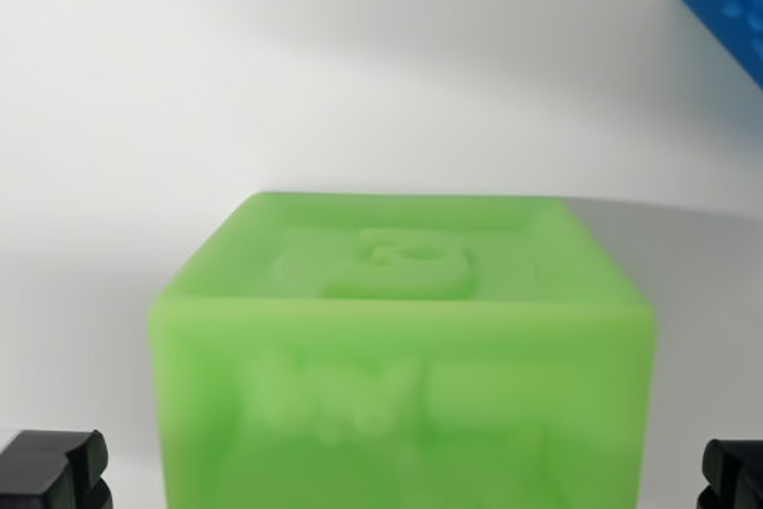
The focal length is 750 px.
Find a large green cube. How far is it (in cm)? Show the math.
Position in the image: (403, 381)
Edge pixels: (158, 402), (647, 402)
Size in the image = 647 - 158 = 489 px
Real size ~ 5.4 cm
Depth = focal length * real size / size in the image = 750 * 5.4 / 489 = 8.3 cm
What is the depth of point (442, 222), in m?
0.120
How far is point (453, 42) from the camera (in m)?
0.122
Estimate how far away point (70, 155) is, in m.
0.128
